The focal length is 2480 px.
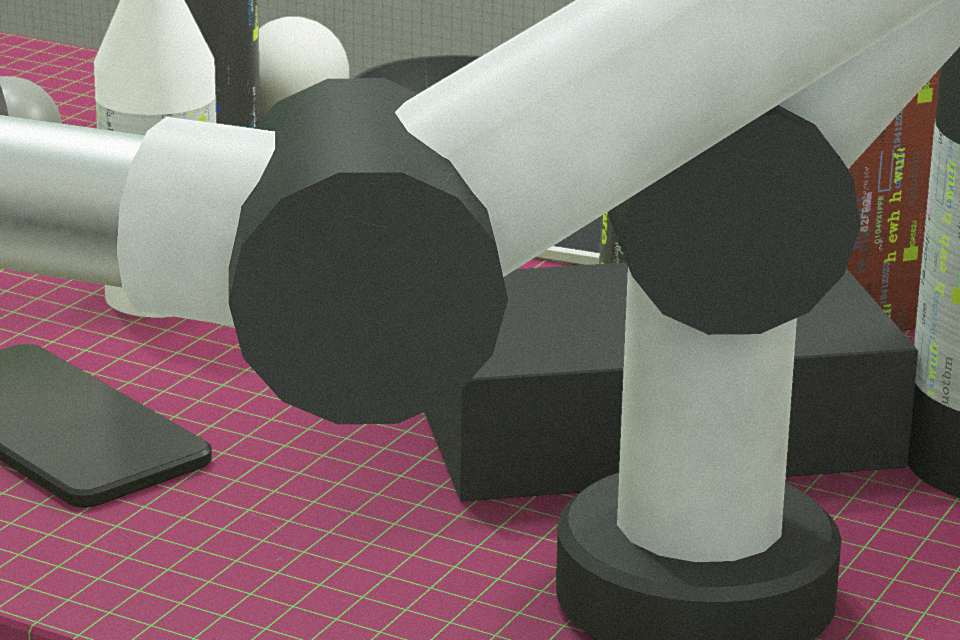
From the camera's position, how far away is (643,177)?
0.800m

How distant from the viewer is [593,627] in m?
0.940

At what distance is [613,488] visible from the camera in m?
0.988

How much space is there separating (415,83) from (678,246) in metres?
0.645

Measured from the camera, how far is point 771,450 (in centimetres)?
92.4

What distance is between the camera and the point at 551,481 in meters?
1.054

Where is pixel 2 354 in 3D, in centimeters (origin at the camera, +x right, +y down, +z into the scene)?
(-22.4, 1.6, 116.3)

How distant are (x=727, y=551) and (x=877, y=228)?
309 millimetres

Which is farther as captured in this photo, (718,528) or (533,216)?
(718,528)

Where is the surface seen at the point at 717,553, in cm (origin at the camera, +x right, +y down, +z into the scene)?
(8.9, 8.8, 93.2)

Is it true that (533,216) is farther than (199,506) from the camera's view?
No

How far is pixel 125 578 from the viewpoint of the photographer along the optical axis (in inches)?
38.80

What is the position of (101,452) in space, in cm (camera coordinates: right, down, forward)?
(-16.3, 5.7, 107.0)

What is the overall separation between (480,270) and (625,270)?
1.316ft

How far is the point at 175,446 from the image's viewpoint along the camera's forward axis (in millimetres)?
1076

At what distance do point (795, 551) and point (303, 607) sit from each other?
0.192 m

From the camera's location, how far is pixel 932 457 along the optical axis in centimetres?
106.6

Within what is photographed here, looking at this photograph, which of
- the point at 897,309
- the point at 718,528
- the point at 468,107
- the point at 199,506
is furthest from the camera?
the point at 897,309

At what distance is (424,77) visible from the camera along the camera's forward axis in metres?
1.494

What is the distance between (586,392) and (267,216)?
332 mm

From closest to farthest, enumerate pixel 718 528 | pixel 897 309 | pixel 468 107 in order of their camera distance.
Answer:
pixel 468 107
pixel 718 528
pixel 897 309

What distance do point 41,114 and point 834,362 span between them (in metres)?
0.521

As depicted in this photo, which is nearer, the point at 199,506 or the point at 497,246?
the point at 497,246
